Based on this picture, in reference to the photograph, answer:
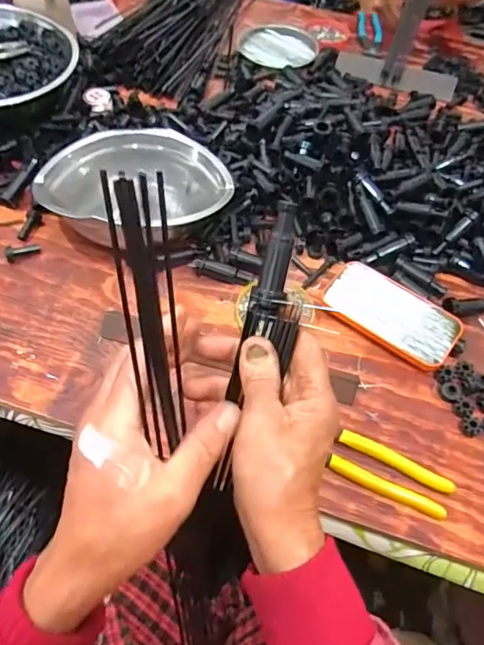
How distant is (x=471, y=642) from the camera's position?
1.02 meters

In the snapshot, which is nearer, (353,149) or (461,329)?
(461,329)

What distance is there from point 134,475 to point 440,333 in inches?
15.53

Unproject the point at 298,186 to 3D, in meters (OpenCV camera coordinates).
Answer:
(0.070, -0.170, 0.643)

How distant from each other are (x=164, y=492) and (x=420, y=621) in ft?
3.33

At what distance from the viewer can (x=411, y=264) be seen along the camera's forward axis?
0.60m

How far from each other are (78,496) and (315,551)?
0.14 m

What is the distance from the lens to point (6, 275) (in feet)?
1.91

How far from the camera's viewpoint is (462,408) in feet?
1.67

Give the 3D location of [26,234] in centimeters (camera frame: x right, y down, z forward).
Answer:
(-25.5, -10.4, 60.9)

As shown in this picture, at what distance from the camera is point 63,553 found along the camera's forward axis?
269 mm

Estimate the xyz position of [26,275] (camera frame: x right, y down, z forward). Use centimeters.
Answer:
(-24.3, -5.3, 58.3)

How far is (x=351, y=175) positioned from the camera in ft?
2.16

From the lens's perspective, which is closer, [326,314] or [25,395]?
[25,395]

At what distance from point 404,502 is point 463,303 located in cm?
23.7

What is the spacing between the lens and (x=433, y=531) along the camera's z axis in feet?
1.47

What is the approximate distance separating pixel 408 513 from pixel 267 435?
23.2 centimetres

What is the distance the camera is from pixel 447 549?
1.439 feet

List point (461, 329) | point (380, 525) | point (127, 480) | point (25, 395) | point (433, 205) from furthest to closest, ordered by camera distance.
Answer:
point (433, 205), point (461, 329), point (25, 395), point (380, 525), point (127, 480)

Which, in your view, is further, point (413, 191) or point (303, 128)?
point (303, 128)

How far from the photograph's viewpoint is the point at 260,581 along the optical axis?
310 mm

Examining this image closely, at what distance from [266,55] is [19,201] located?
494 mm

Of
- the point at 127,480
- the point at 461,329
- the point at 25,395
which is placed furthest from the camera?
the point at 461,329
